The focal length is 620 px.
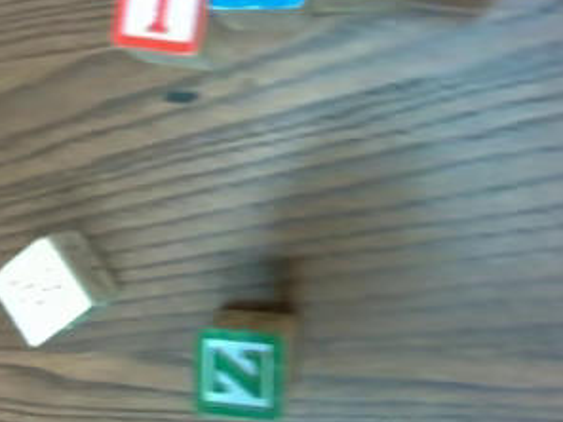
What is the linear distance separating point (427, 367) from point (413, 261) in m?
0.038

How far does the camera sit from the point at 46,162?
0.242m

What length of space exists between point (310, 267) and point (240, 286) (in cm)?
2.8

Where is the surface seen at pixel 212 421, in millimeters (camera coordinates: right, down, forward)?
(-27, 82, 237)

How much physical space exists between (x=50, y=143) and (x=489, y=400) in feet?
0.626

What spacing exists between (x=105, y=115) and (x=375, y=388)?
14.6 centimetres

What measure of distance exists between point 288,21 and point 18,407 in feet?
0.625

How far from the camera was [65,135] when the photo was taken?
24.0 cm

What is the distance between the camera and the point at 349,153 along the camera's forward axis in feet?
0.738

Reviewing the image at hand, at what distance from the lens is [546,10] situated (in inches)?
8.44

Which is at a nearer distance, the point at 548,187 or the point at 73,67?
the point at 548,187

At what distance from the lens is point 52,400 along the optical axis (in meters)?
0.247

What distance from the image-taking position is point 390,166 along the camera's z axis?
223mm

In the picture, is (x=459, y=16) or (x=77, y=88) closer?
(x=459, y=16)

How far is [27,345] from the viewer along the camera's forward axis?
0.247 m

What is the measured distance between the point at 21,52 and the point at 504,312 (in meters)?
0.207

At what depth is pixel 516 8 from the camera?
21.6 centimetres

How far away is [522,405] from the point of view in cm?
22.1

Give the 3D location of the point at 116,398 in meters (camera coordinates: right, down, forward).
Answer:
(-0.067, 0.076, 0.242)

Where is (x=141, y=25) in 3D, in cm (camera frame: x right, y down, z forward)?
(-4.7, -6.1, 20.2)

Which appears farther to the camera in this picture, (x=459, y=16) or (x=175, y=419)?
(x=175, y=419)
